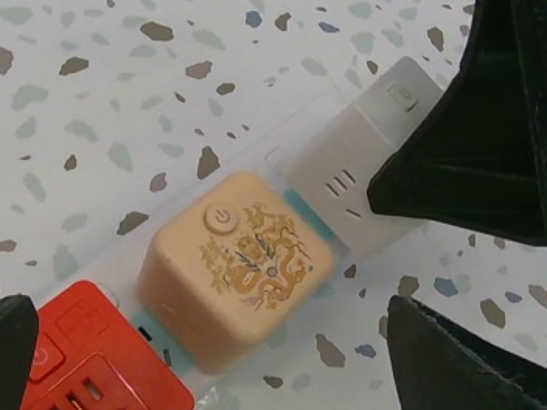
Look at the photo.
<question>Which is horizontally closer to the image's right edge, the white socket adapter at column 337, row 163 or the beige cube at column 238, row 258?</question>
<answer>the white socket adapter</answer>
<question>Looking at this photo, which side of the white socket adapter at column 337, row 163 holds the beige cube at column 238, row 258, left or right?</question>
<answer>left</answer>
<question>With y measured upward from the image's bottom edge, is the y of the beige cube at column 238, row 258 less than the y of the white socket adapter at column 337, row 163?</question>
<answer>yes</answer>
